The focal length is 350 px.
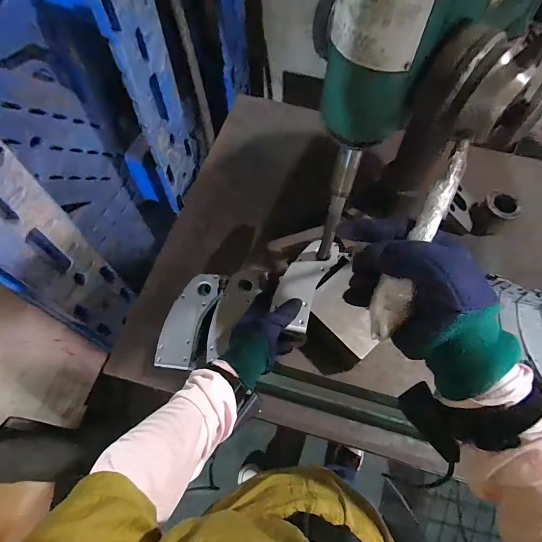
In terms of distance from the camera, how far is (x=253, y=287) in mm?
611

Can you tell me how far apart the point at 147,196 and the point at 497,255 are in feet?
2.982

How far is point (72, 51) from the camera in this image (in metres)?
0.724

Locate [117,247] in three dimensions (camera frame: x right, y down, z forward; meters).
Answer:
(-0.435, -0.060, 1.027)

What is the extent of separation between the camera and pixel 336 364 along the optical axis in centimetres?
62.3

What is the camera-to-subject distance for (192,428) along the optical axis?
15.22 inches

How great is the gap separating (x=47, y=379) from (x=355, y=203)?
0.948 metres

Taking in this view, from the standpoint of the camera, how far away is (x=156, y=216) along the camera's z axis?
1.122 metres

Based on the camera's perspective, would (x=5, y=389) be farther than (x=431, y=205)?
Yes

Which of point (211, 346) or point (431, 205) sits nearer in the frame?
point (431, 205)

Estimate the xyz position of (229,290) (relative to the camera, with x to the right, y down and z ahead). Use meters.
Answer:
(-0.071, 0.037, 0.612)

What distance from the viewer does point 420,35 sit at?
0.257 m

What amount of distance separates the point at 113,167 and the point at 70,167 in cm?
13.2

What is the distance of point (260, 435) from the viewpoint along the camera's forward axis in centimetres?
124.4

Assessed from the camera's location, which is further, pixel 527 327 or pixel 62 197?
pixel 62 197

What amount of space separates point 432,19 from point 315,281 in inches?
14.08

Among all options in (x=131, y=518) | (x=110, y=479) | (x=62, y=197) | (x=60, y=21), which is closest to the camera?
(x=131, y=518)

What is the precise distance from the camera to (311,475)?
0.418m

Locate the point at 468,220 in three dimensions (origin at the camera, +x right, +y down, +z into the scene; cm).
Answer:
(43.4, -10.6, 76.5)

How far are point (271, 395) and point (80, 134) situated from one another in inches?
26.95

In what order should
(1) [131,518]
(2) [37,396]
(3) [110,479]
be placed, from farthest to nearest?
(2) [37,396] → (3) [110,479] → (1) [131,518]

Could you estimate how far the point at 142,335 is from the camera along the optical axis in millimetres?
655

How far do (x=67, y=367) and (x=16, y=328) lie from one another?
0.830ft
